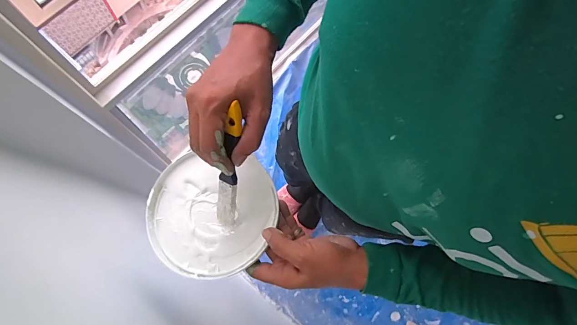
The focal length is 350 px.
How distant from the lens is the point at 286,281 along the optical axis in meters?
0.41

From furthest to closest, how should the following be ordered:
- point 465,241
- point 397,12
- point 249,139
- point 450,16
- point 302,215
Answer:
point 302,215 → point 249,139 → point 465,241 → point 397,12 → point 450,16

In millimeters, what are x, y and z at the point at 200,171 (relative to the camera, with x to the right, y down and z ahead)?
(-119, 12, 471)

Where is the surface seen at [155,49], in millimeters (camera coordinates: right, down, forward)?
(-304, -259, 793)

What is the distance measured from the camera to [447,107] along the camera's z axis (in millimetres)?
212

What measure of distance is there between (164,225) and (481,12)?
1.371ft

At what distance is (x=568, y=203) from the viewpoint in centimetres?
18.6

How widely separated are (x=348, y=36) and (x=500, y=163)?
0.432ft

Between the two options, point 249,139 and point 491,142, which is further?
point 249,139

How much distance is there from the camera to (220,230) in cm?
44.8

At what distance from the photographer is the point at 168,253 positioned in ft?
1.46

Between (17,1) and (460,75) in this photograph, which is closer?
(460,75)

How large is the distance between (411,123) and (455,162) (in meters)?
0.04

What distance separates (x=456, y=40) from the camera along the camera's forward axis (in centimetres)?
19.5

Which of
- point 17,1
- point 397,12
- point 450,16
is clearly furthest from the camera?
point 17,1

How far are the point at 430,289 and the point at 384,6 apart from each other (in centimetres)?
30.4

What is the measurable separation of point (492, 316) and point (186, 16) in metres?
0.81

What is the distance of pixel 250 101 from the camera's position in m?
0.36

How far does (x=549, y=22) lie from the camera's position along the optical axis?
16.0cm

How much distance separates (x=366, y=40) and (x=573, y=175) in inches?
5.62

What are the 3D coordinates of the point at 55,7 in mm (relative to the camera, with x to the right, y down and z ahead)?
(-494, -327, 732)

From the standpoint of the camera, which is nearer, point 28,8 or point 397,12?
point 397,12

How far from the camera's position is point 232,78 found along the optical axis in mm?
345
